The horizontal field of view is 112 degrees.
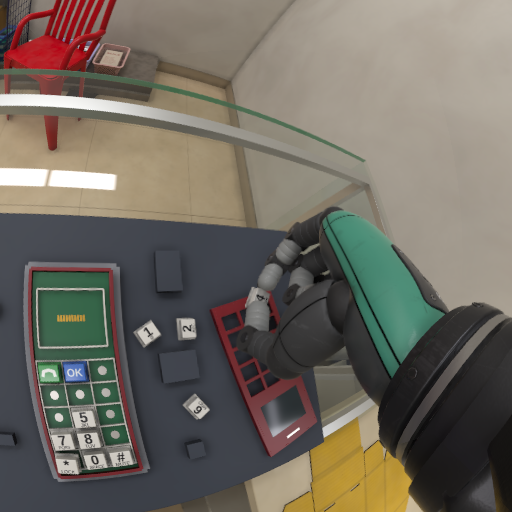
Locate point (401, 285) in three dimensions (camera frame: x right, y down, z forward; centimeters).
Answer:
(4.9, 1.0, 8.0)

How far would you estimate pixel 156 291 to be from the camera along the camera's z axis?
0.607ft

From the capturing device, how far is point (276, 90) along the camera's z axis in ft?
4.116

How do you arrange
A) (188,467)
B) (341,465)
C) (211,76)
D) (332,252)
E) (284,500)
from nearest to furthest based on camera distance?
1. (332,252)
2. (188,467)
3. (284,500)
4. (341,465)
5. (211,76)

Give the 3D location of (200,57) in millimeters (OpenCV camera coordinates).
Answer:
(-389, -1393, 1451)

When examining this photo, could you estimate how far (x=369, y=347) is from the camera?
7.3cm

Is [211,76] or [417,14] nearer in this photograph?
[417,14]

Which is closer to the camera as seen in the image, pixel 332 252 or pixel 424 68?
pixel 332 252

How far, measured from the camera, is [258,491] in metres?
0.252

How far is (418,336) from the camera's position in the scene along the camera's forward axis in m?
0.065

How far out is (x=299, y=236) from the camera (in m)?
0.168

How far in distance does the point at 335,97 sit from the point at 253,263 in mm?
1008

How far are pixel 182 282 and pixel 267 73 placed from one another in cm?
159.5

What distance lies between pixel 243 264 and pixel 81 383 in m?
0.167

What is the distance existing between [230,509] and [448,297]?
821 millimetres

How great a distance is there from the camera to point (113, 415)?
0.131 m

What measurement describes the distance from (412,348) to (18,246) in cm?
23.0

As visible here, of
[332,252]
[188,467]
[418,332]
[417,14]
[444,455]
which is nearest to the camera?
[444,455]

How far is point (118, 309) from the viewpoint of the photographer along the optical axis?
6.40 inches

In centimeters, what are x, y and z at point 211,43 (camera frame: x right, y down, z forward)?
(-30.1, -143.5, 135.3)

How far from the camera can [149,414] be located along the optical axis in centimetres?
15.3

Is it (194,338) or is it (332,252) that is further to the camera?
(194,338)

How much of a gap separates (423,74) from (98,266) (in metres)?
0.998
